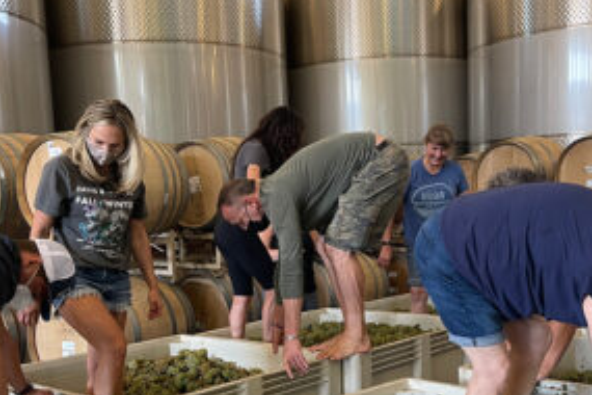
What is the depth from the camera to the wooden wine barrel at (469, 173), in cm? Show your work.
Opposite edges: (469, 153), (470, 191)
Physical size across the line of sight ≈ 34.5 cm
Size in pixels = sqrt((470 - 469)^2 + (191 - 153)^2) = 38 px
Focal length ≈ 780 px
Distance from the camera = focal length * physical size / size in pixels = 780 * 34.5 / 38 = 708.2 cm
